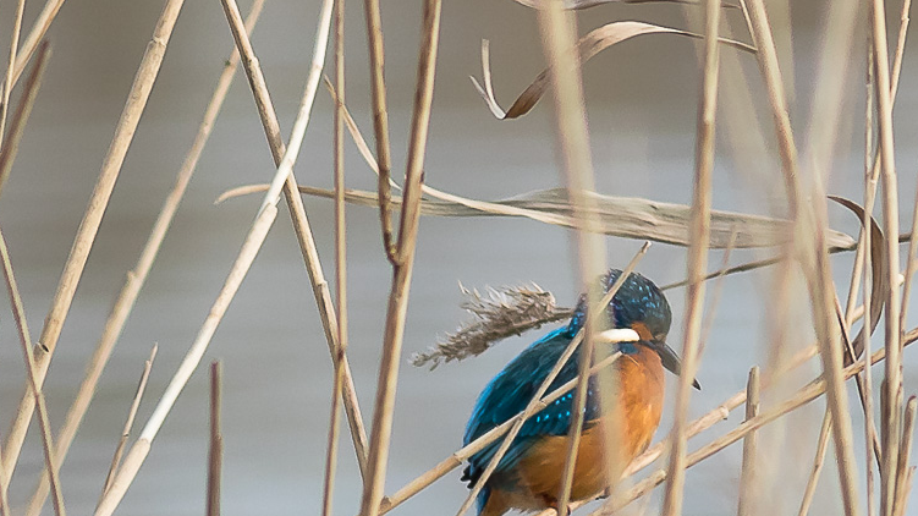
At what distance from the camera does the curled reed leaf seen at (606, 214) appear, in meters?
It's roughly 0.938 meters from the lens.
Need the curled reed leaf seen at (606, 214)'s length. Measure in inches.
I make the curled reed leaf seen at (606, 214) about 10.3 inches.
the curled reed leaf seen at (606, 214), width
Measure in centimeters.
Something like 1.5 centimeters.
